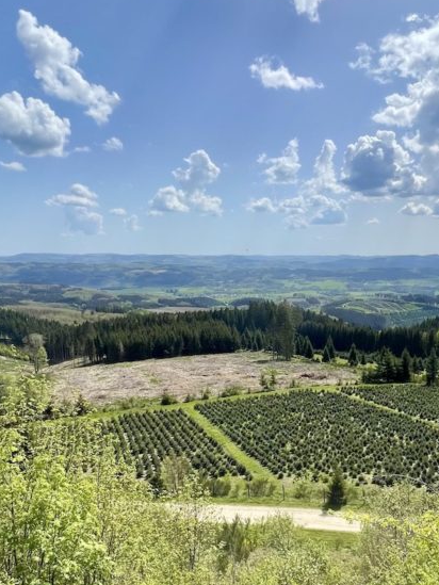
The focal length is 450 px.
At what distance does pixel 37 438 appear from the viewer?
65.8ft

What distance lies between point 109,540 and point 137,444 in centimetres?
4615

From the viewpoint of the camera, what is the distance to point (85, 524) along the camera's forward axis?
1379 centimetres

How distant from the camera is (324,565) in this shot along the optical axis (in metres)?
23.8

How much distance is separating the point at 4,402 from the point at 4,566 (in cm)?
632

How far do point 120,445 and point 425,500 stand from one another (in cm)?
4458

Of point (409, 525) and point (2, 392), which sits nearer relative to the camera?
point (409, 525)

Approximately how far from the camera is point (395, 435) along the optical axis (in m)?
58.2

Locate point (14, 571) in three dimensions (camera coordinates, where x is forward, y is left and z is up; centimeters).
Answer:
(1335, 599, -848)

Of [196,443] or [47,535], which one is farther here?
[196,443]

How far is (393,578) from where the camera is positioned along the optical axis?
16.1 meters

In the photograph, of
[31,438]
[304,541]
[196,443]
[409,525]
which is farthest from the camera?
[196,443]

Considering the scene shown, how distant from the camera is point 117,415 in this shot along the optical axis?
76937 mm

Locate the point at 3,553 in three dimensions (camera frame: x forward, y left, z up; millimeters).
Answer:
(13435, 6285, -7936)

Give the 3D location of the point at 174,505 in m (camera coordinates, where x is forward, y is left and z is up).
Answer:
(26.45, 2.64, -13.33)

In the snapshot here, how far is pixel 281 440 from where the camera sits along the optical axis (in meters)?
59.8

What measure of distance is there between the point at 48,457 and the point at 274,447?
4760cm

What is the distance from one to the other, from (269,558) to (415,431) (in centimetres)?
4462

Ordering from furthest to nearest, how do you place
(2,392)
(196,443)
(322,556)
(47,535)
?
1. (196,443)
2. (2,392)
3. (322,556)
4. (47,535)

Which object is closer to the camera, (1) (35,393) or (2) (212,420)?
(1) (35,393)

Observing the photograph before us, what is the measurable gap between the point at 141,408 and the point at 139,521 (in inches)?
2439

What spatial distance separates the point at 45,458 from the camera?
47.5 ft

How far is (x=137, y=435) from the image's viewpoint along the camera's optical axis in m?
65.6
